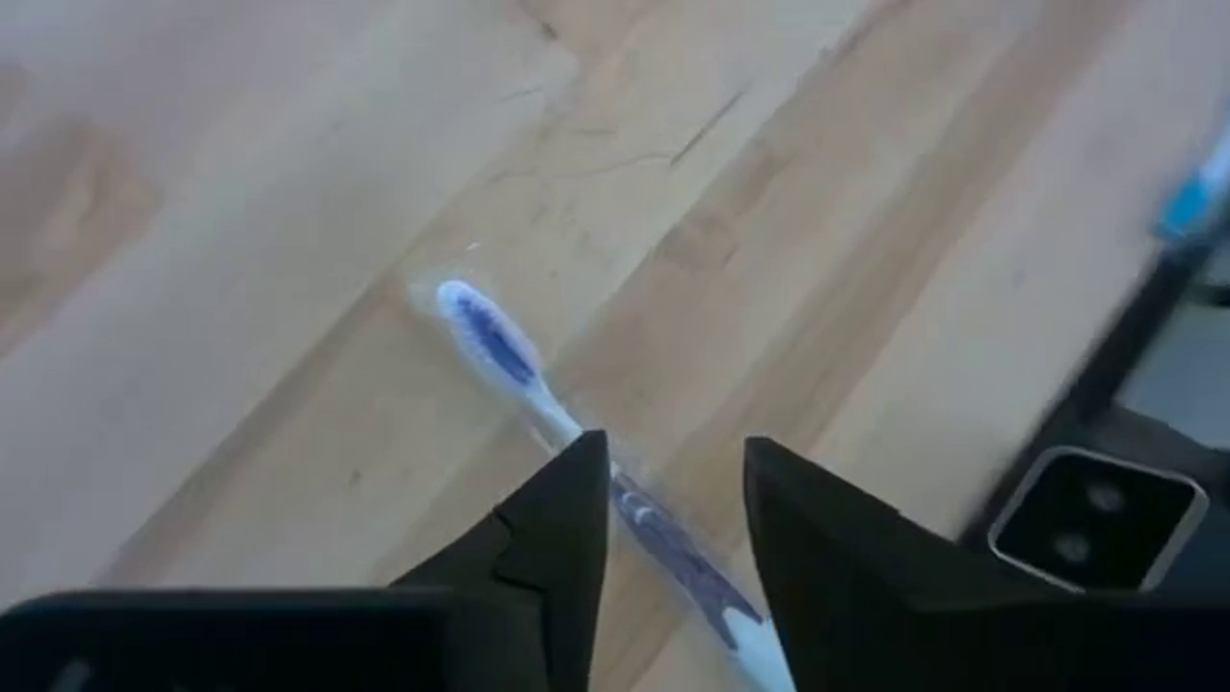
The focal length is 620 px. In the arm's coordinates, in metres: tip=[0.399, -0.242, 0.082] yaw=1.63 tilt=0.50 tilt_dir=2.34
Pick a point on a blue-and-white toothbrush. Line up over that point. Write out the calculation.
Blue-and-white toothbrush: pixel (496, 348)
Spot straight below the gripper: (571, 416)
Offset right in the image ≈ -0.020 m
Offset up in the image ≈ 0.018 m
Image right, in the arm's axes = (cos(yaw), sin(yaw)) = (cos(1.63), sin(1.63)) = (-0.059, 0.998)
Image up, in the arm's axes = (-sin(yaw), cos(yaw)) = (-0.998, -0.059)
Move = offset right × image right + offset up × image up = -0.020 × (-0.059, 0.998) + 0.018 × (-0.998, -0.059) = (-0.017, -0.021) m
New position = tip + move = (0.399, -0.242) + (-0.017, -0.021) = (0.382, -0.263) m
Distance to move = √((-0.017)² + (-0.021)²) = 0.027 m
Lined up to begin with (within 0.02 m)? 0.027 ≥ 0.02, so no
